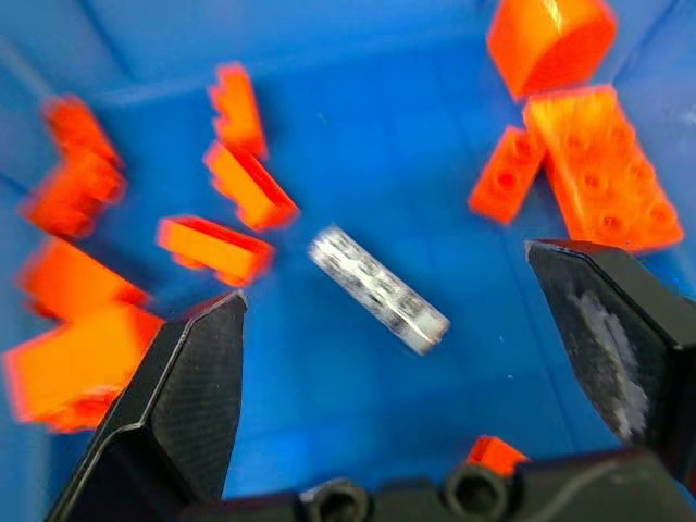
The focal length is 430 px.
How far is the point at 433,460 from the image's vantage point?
0.131 meters

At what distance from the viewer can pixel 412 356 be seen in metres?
0.142

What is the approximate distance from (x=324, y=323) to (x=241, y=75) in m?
0.096

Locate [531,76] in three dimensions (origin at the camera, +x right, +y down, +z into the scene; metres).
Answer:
(0.070, -0.068, 0.158)

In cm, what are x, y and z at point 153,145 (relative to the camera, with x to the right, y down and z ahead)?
(-7.3, -4.5, 16.5)

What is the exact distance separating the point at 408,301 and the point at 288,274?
1.66 inches

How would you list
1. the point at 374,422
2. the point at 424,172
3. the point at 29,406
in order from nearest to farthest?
the point at 29,406 < the point at 374,422 < the point at 424,172

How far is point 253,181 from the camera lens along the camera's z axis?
144 mm

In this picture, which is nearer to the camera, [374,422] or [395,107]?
[374,422]

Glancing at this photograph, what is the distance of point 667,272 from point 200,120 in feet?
0.585

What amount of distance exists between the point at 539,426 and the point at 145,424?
0.122m

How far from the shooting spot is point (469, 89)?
0.582 ft

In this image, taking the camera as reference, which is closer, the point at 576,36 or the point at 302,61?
the point at 576,36

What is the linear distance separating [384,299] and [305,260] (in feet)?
0.107

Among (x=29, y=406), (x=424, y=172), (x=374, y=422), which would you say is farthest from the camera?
(x=424, y=172)

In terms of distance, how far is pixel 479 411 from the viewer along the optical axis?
137 mm

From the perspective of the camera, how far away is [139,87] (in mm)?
172

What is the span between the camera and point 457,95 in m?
0.176

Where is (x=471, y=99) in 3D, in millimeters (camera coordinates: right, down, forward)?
(53, -67, 176)

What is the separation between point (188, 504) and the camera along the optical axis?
6.9cm

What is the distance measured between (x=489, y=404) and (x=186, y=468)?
0.102m

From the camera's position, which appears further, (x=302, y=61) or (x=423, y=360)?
(x=302, y=61)

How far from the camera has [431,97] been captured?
0.578 feet
